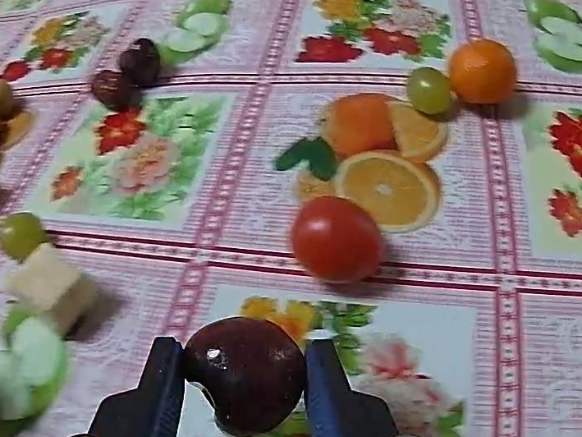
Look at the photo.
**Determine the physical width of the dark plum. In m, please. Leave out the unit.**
0.025

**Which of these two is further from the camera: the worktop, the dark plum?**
worktop

